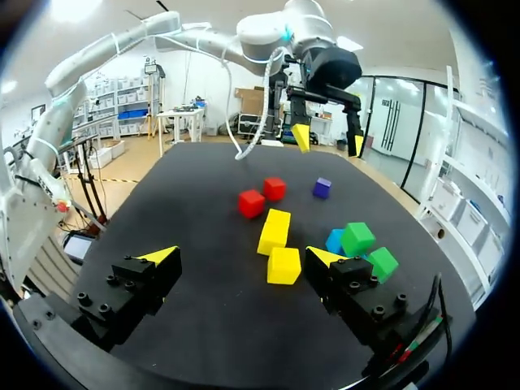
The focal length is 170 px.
Q1. To get the red cube at (252, 202) over to the green cube at (358, 239), would it have to go right or left in the image?
A1. right

Q2. Which is it for the red cube at (252, 202) to reach the yellow cube at (284, 267): farther from the camera, or closer to it?
A2. closer

Q3. If the gripper picked up the purple cube at (322, 188), would it bring it closer to the camera or farther from the camera to place it at the yellow cube at (284, 267)?
A3. closer

Q4. Can you tell me if the red cube at (252, 202) is too wide for a gripper that opens to 6 cm? (yes/no)
A4. no

Q5. If someone slid the yellow cube at (284, 267) over to the purple cube at (322, 188), would it travel up or down in the frame?
A5. up

Q6. Which way does the purple cube at (322, 188) need to move relative to the camera to reach the green cube at (358, 239), farther or closer?
A6. closer

Q7. In the image, is the yellow cube at (284, 267) down or up with respect to the red cube at (252, 202)?
A7. down

